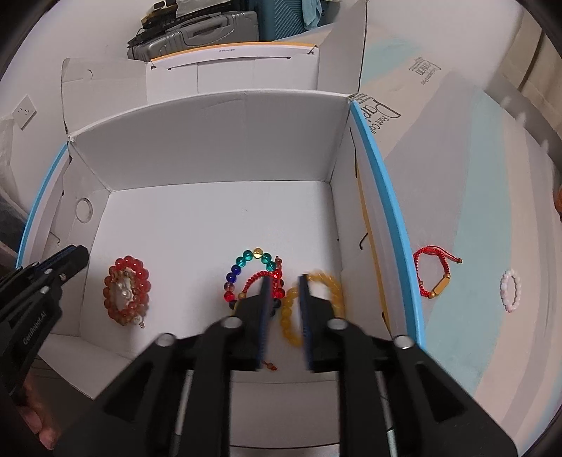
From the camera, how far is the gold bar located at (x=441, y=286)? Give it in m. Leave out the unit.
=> 0.194
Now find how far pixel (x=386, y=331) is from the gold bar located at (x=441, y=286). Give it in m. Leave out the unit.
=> 0.146
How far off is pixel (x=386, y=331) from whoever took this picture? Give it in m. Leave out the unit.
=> 0.107
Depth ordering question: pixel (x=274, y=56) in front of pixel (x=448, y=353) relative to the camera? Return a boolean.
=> False
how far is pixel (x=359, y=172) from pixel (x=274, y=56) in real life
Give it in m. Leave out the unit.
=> 0.314
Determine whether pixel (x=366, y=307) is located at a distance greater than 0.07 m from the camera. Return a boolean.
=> True
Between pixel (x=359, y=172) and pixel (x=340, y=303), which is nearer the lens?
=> pixel (x=359, y=172)
